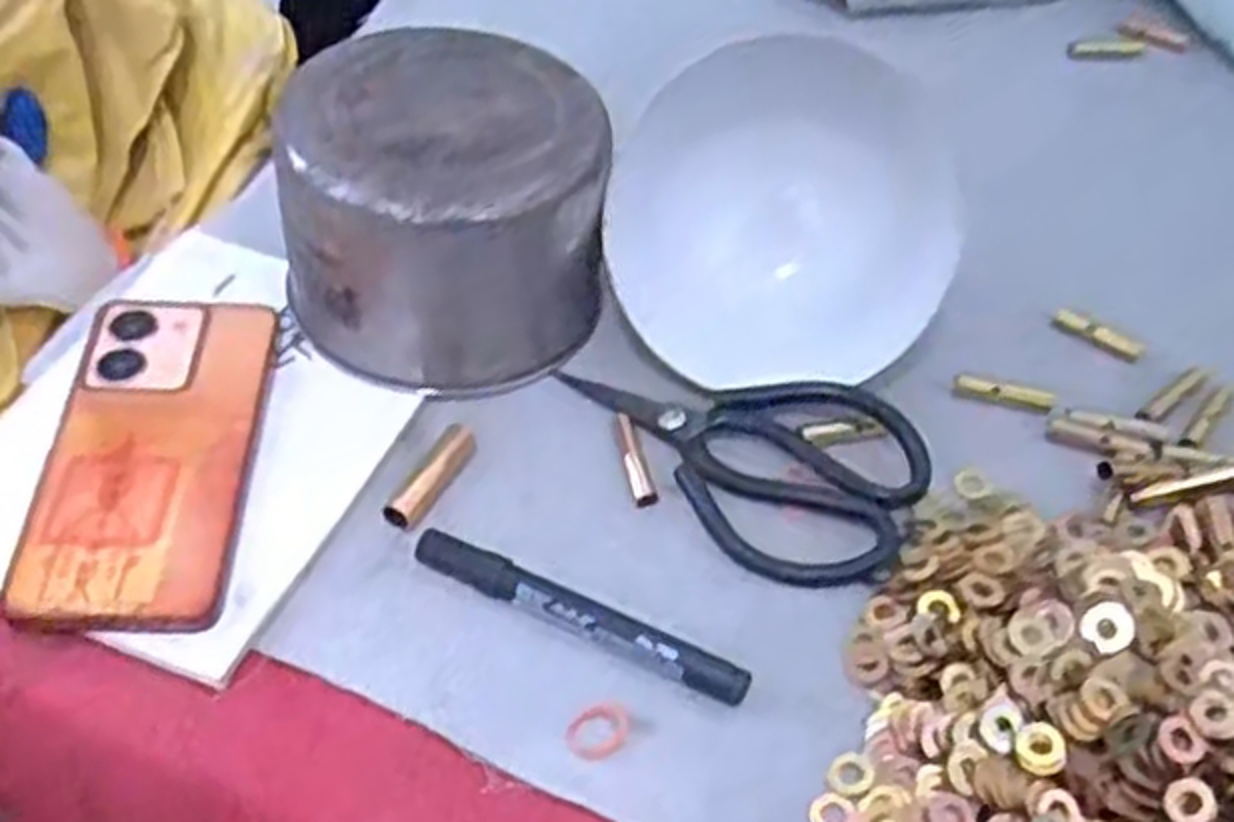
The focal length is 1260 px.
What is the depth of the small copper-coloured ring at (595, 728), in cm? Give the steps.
Edges: (565, 732), (632, 732)
Real size parallel to the image plane ≈ 2.4 cm
Apparent size = 632 - 565 = 67 px
Distance = focal length · real size / apparent size = 1260 · 2.4 / 67 = 45.1 cm
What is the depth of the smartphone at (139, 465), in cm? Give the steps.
Edges: (174, 302), (104, 630)
Real size parallel to the image plane ≈ 13.6 cm
Apparent size = √((174 - 104)² + (630 - 302)²) = 335 px
Distance = focal length · real size / apparent size = 1260 · 13.6 / 335 = 51.2 cm
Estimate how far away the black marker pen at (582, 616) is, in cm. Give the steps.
Edges: (418, 541), (747, 693)
Real size parallel to the image plane ≈ 13.8 cm
Apparent size = √((747 - 418)² + (693 - 541)²) = 362 px
Distance = focal length · real size / apparent size = 1260 · 13.8 / 362 = 48.0 cm
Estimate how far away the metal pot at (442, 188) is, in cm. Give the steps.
Edges: (442, 27), (442, 396)
Real size parallel to the image plane ≈ 15.9 cm
Apparent size = 396 - 27 = 369 px
Distance = focal length · real size / apparent size = 1260 · 15.9 / 369 = 54.3 cm
